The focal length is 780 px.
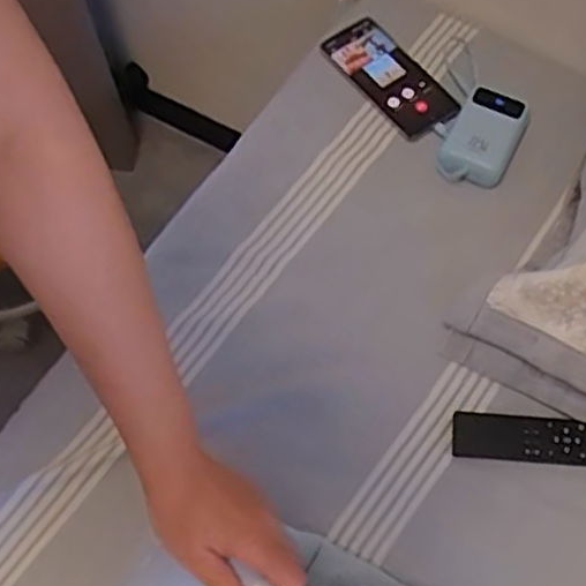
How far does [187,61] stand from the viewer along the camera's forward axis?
4.075ft

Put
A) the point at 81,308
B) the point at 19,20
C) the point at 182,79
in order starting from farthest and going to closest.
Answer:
the point at 182,79
the point at 81,308
the point at 19,20

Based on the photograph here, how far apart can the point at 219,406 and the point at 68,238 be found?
0.295m

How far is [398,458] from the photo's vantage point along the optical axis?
677 millimetres

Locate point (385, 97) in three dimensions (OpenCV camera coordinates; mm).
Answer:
(100, -206, 851)

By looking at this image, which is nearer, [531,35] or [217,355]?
[217,355]

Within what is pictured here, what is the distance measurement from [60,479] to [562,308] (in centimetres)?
45.0

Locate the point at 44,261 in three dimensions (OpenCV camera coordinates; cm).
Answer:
(-13.2, -1.6, 44.1)

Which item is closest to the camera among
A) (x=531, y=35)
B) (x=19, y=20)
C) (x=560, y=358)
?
(x=19, y=20)

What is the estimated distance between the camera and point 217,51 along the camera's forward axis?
3.924ft

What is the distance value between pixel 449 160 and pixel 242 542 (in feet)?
1.531

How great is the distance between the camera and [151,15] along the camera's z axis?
1205 millimetres

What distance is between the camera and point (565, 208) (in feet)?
2.584

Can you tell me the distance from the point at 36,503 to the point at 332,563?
258 mm

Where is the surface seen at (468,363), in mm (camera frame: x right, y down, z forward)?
(164, 66, 718)

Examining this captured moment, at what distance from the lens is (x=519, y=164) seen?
3.031 feet

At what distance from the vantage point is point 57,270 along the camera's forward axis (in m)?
0.443

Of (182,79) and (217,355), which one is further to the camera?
(182,79)

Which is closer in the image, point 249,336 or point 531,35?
point 249,336

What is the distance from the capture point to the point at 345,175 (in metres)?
0.822

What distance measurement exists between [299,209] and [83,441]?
30.4 cm

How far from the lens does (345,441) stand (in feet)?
2.250

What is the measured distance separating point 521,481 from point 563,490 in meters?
0.036
